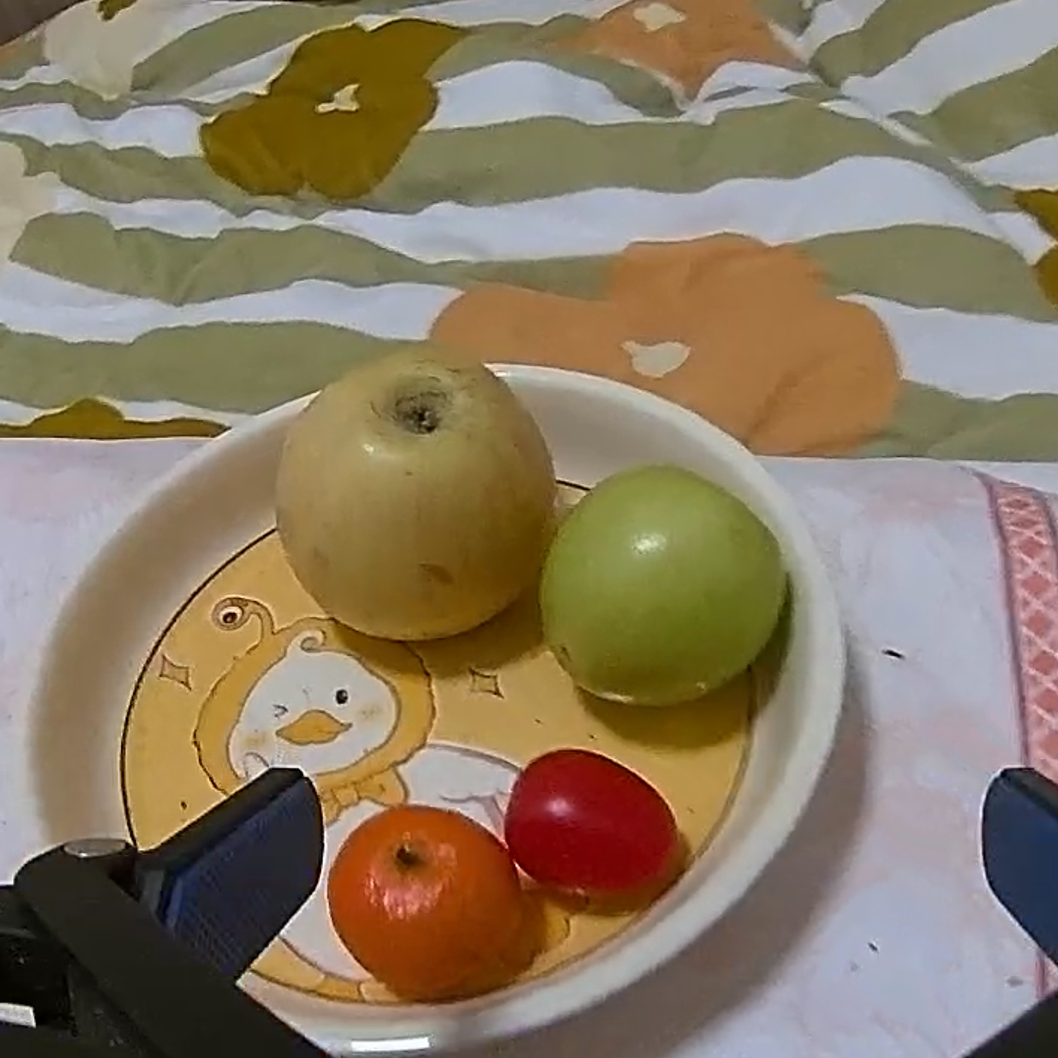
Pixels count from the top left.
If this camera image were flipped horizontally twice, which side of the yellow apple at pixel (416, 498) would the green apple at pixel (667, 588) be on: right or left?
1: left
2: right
2
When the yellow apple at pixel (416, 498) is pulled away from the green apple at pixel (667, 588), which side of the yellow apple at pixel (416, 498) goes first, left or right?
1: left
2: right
1
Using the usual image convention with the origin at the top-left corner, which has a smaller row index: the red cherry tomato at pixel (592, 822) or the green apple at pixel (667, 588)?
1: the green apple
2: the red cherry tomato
1
